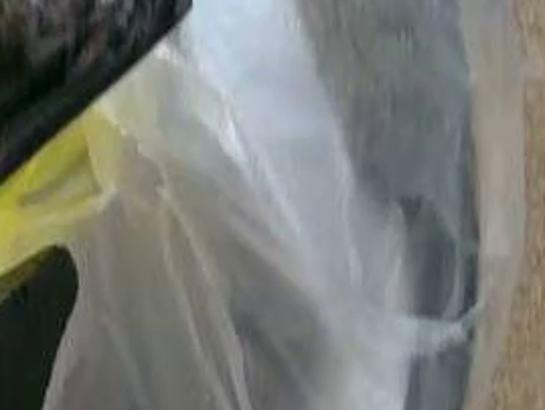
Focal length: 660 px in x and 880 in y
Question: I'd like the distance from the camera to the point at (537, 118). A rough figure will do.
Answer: 38 cm

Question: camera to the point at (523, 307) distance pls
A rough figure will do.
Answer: 35 cm

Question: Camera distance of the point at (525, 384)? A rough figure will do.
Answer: 34 cm

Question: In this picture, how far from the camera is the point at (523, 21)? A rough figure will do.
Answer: 39 cm

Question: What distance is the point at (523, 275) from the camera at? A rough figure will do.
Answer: 35 cm

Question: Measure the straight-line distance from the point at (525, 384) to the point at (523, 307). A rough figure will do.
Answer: 3 cm

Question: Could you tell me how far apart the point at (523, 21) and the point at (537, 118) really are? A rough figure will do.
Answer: 5 cm

